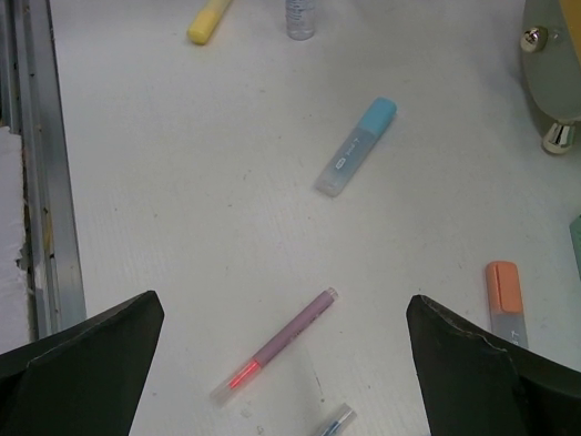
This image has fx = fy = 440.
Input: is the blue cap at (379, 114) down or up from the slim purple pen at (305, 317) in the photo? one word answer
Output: up
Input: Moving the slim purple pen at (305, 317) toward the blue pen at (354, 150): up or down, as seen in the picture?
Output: up
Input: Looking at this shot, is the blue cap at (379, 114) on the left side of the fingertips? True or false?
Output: false
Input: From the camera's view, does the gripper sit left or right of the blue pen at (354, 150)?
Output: left
